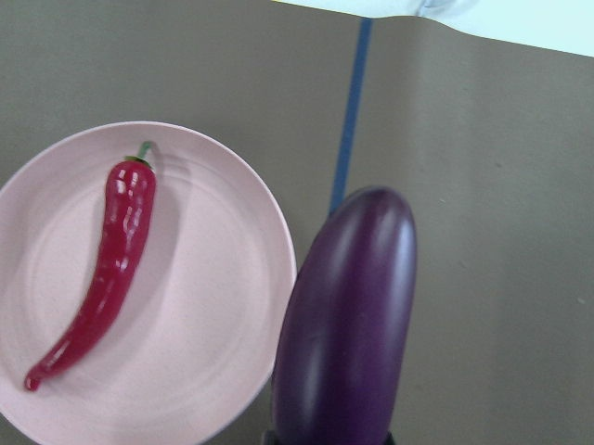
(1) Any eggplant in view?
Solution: Yep.
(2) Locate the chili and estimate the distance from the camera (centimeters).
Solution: <115, 249>, 29.8cm
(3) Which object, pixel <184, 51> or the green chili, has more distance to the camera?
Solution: There isn't a green chili in this view.
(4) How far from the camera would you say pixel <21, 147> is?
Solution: 35.1cm.
